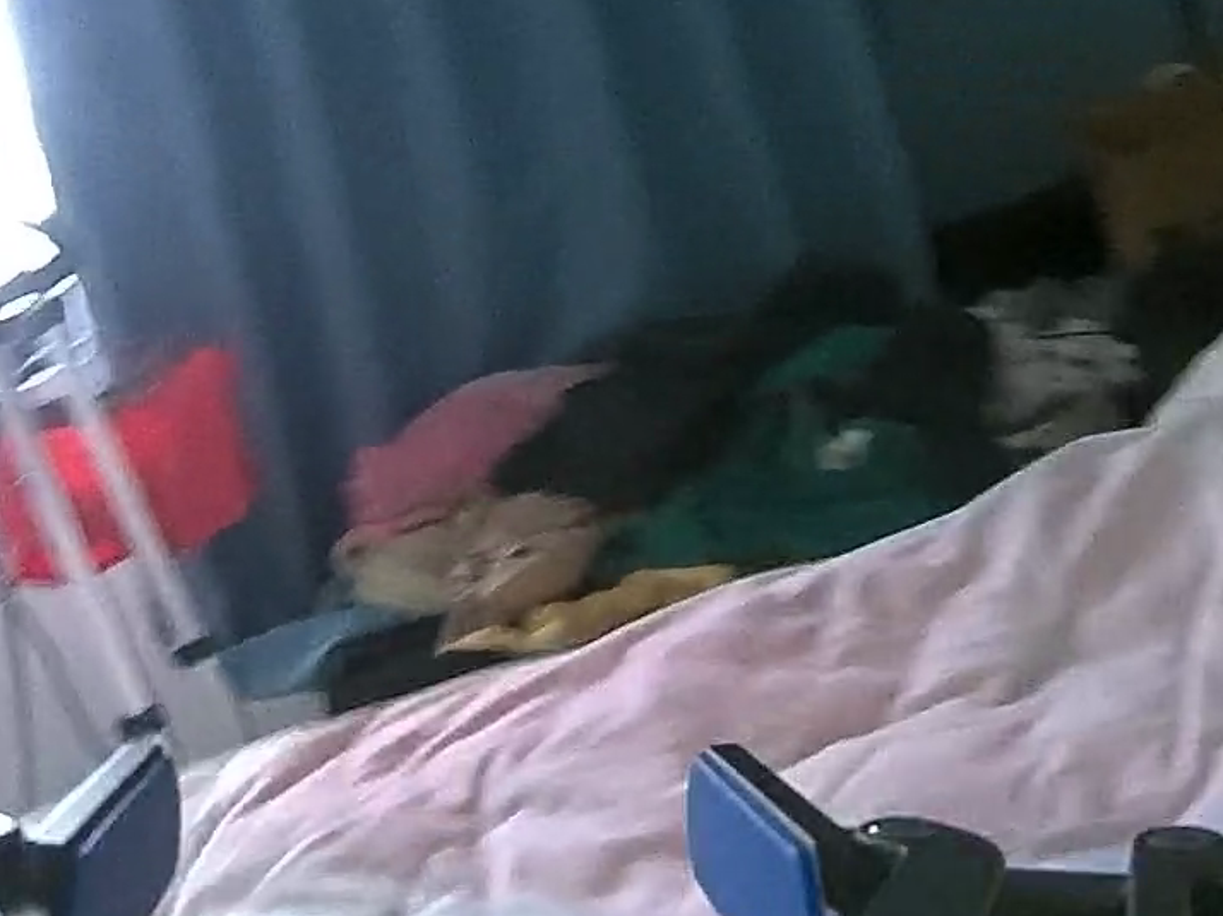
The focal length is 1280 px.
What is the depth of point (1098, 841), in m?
0.42
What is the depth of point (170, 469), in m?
1.41
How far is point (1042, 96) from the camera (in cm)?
165.5
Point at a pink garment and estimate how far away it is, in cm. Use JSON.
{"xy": [441, 461], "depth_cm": 158.8}
